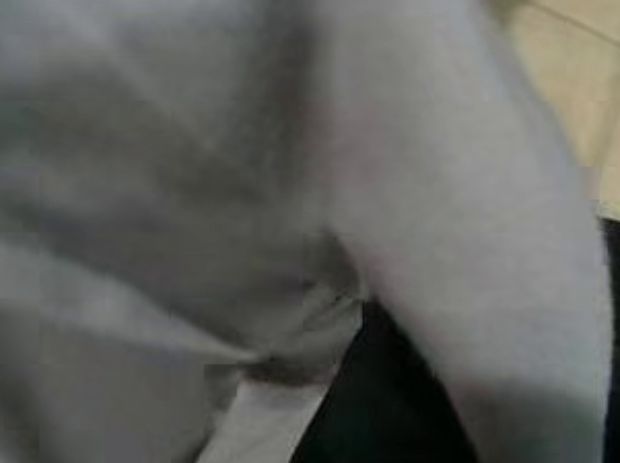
nearer of the duvet at x=456, y=239 and the point at x=575, y=60:
The duvet at x=456, y=239
